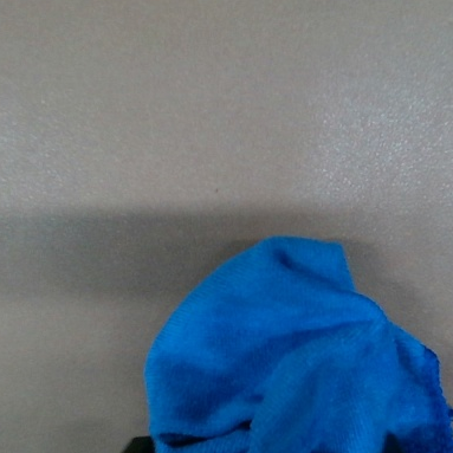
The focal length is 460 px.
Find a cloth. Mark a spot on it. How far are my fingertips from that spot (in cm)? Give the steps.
Where the fingertips would meet: pixel (265, 451), depth ≈ 16.4 cm
Cloth: pixel (280, 374), depth ≈ 13.2 cm
Forward = object depth − fingertip depth = 13.2 − 16.4 = -3.2 cm
Right of the fingertips ≈ 0.7 cm
Down from the fingertips ≈ -3.4 cm
Distance = √(forward² + right² + down²) = √((-3.2)² + 0.7² + (-3.4)²) = 4.7 cm
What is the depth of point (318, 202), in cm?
13.8
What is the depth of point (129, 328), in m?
0.148
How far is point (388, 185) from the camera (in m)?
0.137
